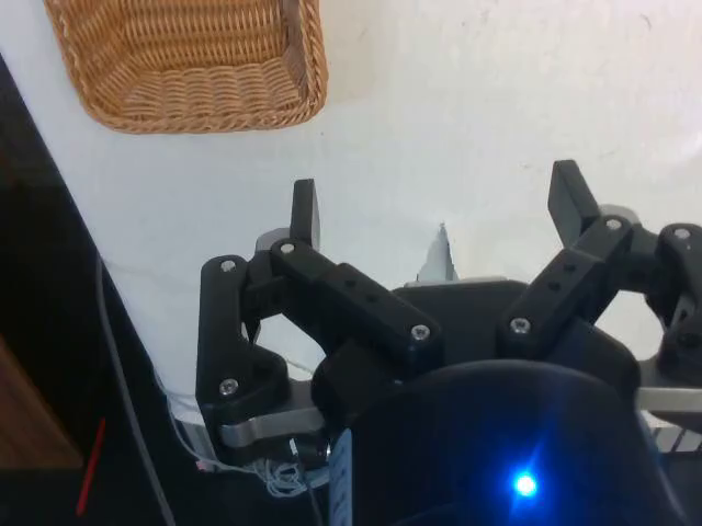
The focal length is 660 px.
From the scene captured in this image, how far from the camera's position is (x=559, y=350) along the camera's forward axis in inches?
5.36

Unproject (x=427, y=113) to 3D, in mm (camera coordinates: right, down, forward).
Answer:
(66, -145, 599)

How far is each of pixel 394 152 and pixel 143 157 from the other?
0.236m

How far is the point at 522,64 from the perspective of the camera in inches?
22.24

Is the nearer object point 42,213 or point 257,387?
point 257,387

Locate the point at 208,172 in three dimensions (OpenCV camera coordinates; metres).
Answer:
(-0.139, -0.099, 0.644)

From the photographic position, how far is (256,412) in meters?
0.144

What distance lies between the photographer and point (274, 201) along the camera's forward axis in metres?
0.669

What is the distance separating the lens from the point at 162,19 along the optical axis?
0.523 meters

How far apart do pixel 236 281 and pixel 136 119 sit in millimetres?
405

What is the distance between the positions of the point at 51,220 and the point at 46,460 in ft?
1.812

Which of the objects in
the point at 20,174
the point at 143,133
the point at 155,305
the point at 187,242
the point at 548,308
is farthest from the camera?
the point at 20,174

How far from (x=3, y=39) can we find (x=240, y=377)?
52.3 cm

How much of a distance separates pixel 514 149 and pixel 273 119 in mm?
236

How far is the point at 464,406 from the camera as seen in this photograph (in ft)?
0.372

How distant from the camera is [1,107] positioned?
1433 millimetres

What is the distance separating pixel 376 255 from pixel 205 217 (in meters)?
0.186

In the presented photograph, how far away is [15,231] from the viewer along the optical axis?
5.256 ft

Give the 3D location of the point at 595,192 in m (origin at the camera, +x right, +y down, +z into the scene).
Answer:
(0.240, -0.082, 0.667)

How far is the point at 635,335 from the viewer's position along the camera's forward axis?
83.6 cm

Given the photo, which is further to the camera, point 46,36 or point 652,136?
point 652,136

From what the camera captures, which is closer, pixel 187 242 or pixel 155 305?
pixel 187 242

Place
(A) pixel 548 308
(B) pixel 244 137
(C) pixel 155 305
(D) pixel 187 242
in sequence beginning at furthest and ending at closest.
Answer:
(C) pixel 155 305 > (D) pixel 187 242 > (B) pixel 244 137 > (A) pixel 548 308
